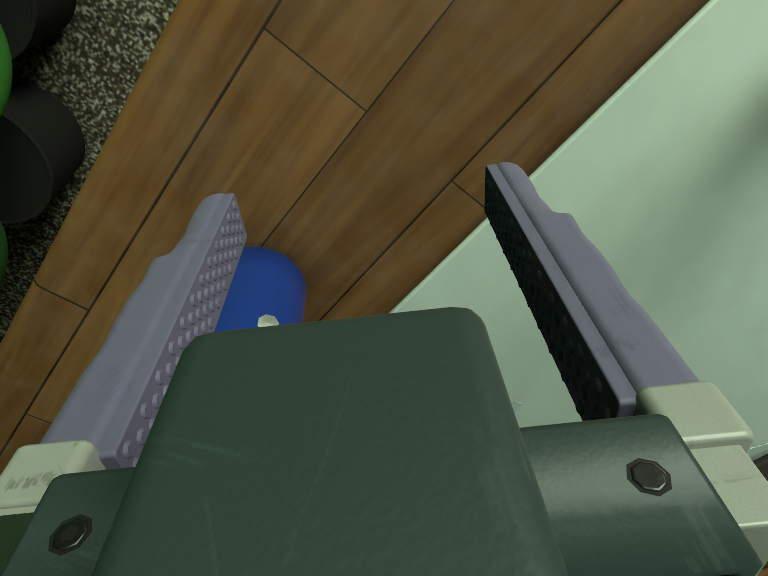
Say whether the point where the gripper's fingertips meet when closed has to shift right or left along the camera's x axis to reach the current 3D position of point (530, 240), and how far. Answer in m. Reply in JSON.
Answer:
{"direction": "right", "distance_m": 0.043}

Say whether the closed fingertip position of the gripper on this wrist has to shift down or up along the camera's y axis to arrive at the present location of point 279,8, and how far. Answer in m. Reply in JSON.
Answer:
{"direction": "up", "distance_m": 0.201}

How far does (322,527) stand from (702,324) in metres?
0.71

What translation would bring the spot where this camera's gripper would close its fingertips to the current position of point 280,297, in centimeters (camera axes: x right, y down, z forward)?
(-9.3, 3.8, 31.7)

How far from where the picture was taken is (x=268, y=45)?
1.397 feet

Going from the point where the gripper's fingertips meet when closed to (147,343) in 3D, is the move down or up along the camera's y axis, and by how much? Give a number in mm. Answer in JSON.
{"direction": "down", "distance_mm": 40}

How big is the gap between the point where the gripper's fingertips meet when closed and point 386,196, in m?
0.35

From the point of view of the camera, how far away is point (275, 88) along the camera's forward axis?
446 mm

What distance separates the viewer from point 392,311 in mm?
588

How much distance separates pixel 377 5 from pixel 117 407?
41.4 cm

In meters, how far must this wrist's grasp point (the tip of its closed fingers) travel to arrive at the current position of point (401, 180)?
0.35

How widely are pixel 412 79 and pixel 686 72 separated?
243 mm

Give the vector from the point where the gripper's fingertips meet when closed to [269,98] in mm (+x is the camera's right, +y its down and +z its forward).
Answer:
(-96, -142, 285)

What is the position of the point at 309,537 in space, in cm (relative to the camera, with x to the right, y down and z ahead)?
(-0.5, 1.6, 3.3)

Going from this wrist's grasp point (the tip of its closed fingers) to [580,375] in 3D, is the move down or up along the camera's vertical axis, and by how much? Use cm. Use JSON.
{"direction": "down", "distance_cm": 4.5}

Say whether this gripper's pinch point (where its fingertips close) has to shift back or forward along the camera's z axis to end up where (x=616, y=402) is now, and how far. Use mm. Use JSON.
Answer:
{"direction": "back", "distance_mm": 86}

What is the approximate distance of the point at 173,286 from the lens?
0.387ft

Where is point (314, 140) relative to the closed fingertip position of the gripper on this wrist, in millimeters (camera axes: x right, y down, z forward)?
(-59, -112, 309)

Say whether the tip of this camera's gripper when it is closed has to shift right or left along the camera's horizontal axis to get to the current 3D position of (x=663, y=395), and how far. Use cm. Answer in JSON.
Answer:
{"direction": "right", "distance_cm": 5.0}

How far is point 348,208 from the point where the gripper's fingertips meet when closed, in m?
0.36
